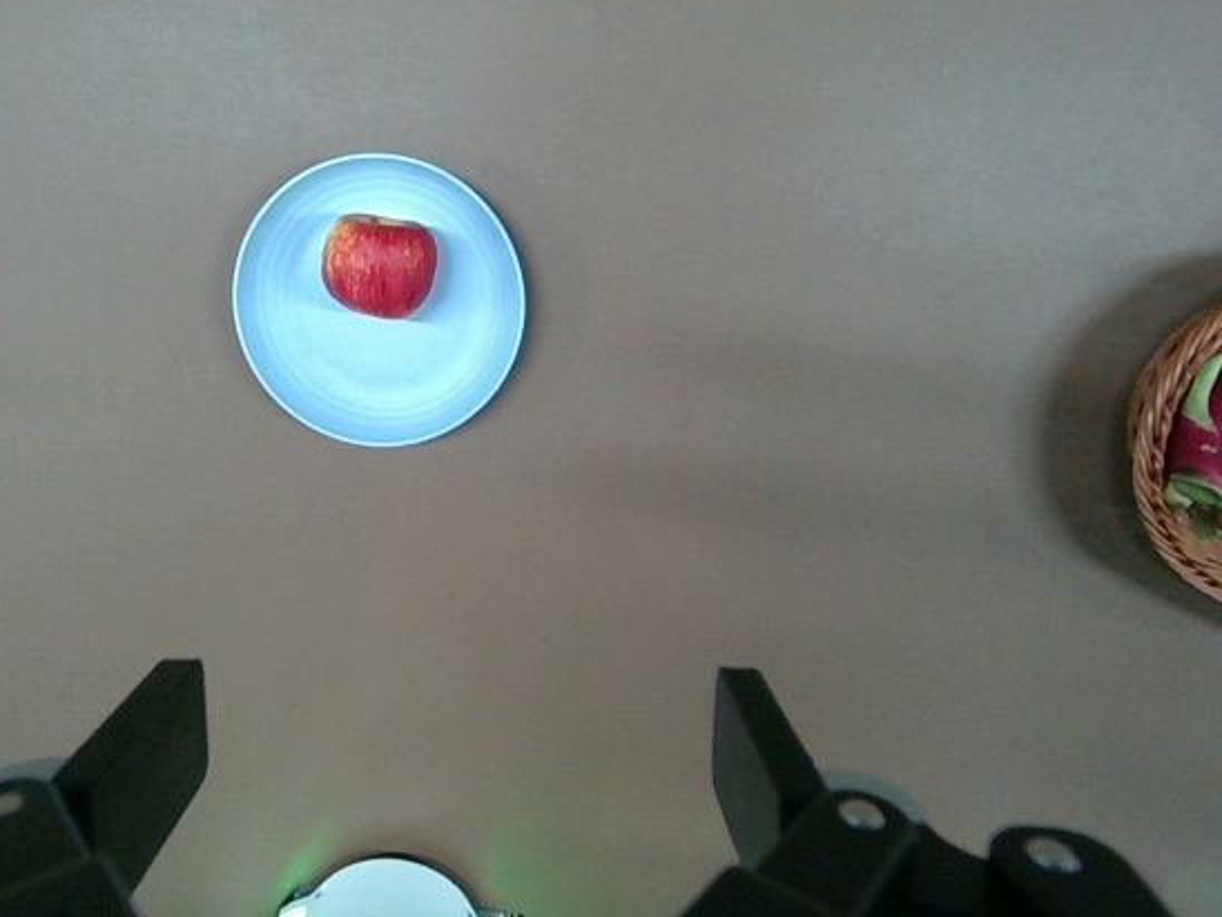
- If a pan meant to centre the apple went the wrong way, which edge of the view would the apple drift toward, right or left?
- Left.
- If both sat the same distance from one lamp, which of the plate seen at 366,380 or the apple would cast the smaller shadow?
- The apple.
